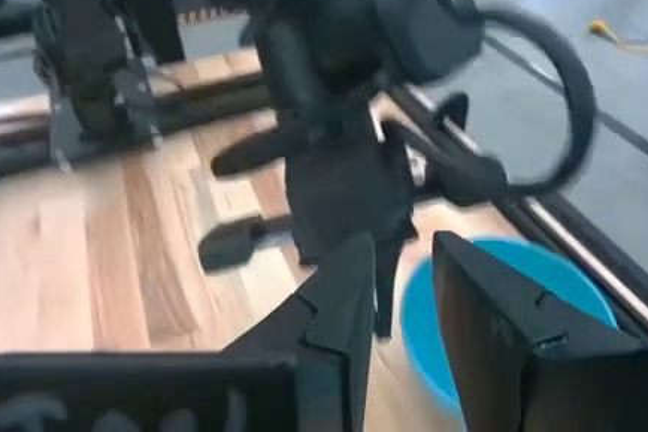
Question: For the gripper to line up with the top blue bowl at pixel column 544, row 266, what vertical move in the gripper frame is needed? (in centimeters) Use a full sentence.
Answer: The vertical component of the top blue bowl at pixel column 544, row 266's offset from the gripper axis, in the wrist image, is 16.8 cm down.

Question: Looking down the gripper's axis, how far ahead of the tips is the top blue bowl at pixel column 544, row 266? (in centimeters) Use a full sentence.
Answer: Projected onto the approach axis, the distance from the fingertips to the top blue bowl at pixel column 544, row 266 comes to 25.6 cm.

Question: From the jaws, how far left or right is the top blue bowl at pixel column 544, row 266? (in centimeters) Use a full sentence.
Answer: The off-center distance of the top blue bowl at pixel column 544, row 266 from the gripper centerline is 14.8 cm to the right.

